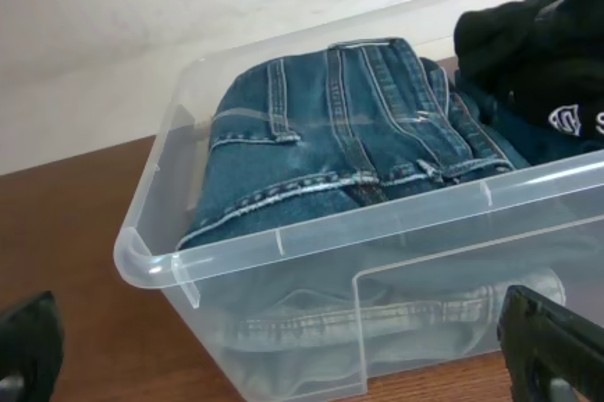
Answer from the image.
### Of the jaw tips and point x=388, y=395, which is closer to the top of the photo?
the jaw tips

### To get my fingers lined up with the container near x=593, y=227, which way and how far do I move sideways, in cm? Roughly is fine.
right: 14

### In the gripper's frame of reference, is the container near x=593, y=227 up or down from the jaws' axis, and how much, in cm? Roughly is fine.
down: 5

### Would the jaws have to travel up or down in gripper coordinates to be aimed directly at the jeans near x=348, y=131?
down

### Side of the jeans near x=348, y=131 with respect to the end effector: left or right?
right

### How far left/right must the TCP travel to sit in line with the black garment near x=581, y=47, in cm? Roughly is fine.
right: 17

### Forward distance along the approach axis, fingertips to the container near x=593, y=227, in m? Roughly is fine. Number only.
0.10

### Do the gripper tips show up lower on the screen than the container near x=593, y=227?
yes

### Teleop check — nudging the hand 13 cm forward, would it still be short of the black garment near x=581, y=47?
yes

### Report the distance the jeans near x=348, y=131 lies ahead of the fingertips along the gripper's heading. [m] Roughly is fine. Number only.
0.18

